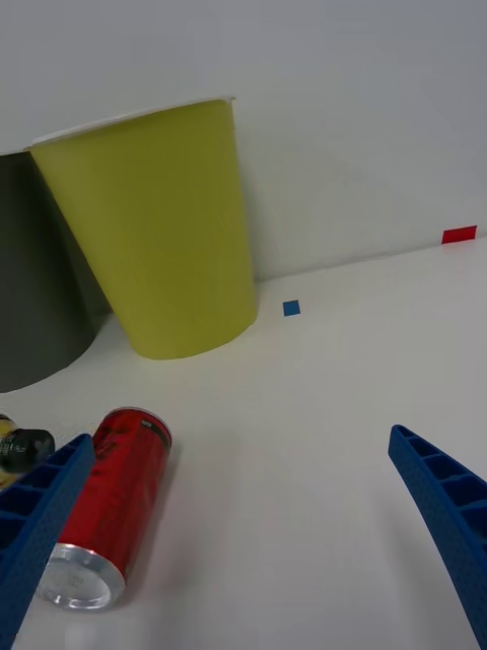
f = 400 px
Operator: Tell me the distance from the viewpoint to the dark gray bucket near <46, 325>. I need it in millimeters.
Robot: 440 millimeters
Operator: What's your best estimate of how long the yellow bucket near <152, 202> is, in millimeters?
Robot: 228 millimeters
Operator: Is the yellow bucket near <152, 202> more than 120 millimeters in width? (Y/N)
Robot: Y
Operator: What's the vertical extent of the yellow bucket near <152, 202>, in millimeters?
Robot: 224 millimeters
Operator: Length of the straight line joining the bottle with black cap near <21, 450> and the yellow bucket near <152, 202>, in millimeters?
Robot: 217 millimeters
